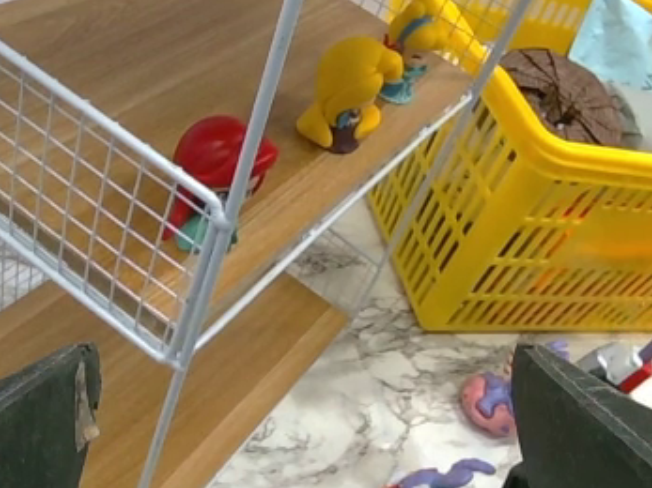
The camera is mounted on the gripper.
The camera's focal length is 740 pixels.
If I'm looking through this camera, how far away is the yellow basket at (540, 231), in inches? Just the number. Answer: 22.0
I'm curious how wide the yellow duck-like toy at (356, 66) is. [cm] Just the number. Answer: 3.2
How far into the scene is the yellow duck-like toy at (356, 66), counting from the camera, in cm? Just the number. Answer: 33.1
